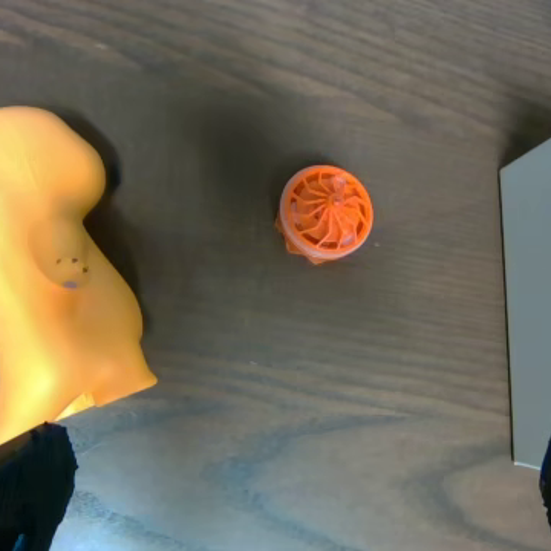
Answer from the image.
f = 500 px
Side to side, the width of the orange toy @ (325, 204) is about 5.3 centimetres.
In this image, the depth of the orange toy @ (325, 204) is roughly 26.5 centimetres.
